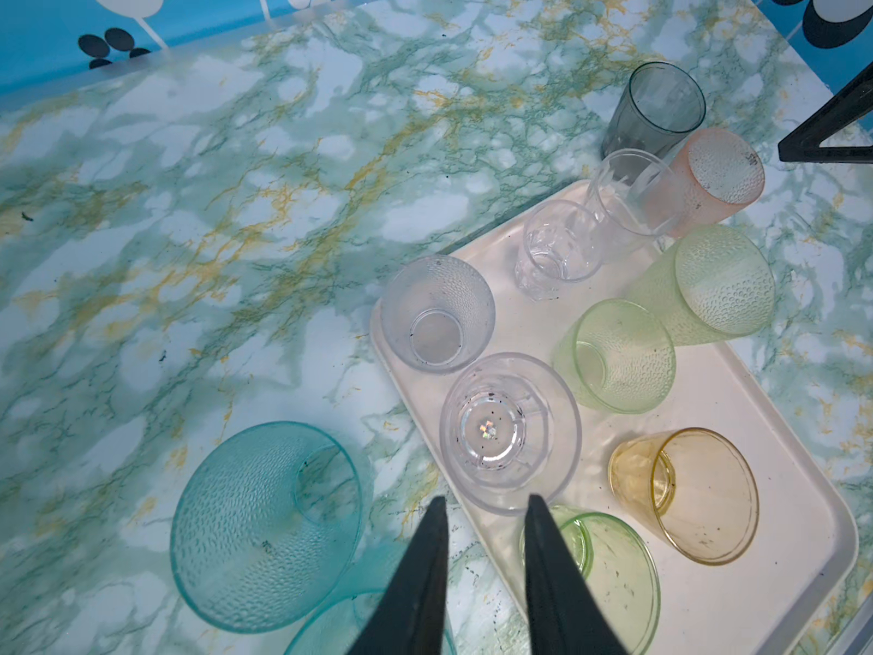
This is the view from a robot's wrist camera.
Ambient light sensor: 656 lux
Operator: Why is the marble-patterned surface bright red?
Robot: It isn't red; it's green and white with yellowish veins.
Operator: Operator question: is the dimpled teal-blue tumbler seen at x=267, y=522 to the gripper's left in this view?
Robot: yes
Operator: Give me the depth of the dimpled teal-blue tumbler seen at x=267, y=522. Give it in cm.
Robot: 22.7 cm
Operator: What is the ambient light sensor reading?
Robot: The ambient light sensor reads 656 lux.
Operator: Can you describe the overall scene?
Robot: Several clear and coloured see-through cups are gathered on and around a pale tray on a marble-patterned surface. Dark gripper fingers reach in from the bottom edge, and another dark pointed object comes in from the right. A bright blue area with a printed pattern shows at the top.
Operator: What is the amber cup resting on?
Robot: The pale tray
